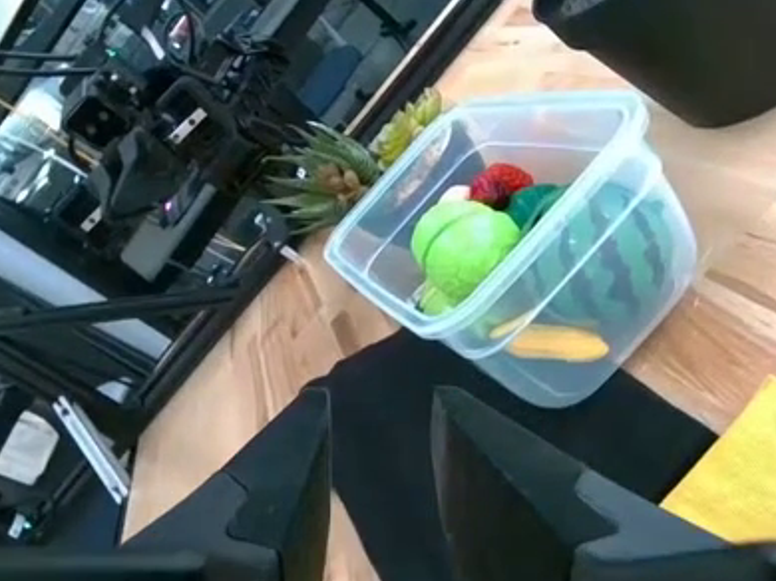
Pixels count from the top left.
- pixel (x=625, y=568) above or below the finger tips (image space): below
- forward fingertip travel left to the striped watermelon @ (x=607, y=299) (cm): 13.9
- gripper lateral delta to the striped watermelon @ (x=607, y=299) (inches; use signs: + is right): 3.9
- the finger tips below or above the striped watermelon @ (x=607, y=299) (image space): below
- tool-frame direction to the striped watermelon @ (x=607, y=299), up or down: down
